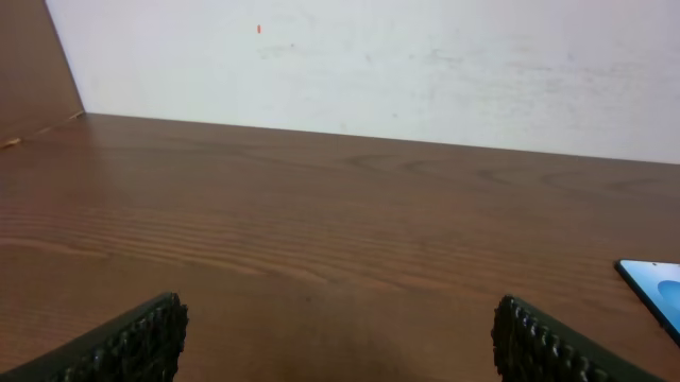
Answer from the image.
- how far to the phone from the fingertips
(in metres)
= 0.396
